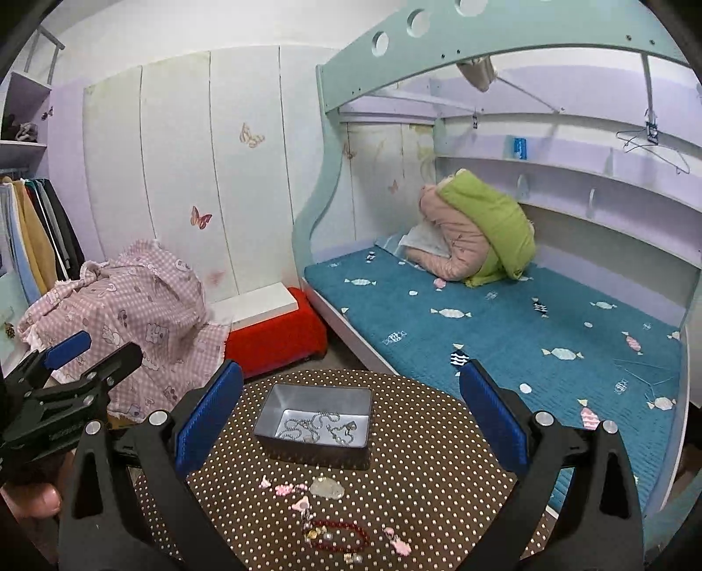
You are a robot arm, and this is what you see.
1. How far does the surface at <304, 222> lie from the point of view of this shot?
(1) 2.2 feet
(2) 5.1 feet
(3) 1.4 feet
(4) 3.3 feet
(2) 5.1 feet
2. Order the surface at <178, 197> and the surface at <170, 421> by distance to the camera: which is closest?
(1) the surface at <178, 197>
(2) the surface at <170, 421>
(2) the surface at <170, 421>
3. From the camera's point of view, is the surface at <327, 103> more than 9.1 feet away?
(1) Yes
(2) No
(2) No
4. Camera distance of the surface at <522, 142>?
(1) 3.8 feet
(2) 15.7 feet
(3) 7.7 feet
(1) 3.8 feet
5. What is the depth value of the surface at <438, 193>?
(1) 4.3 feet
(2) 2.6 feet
(1) 4.3 feet
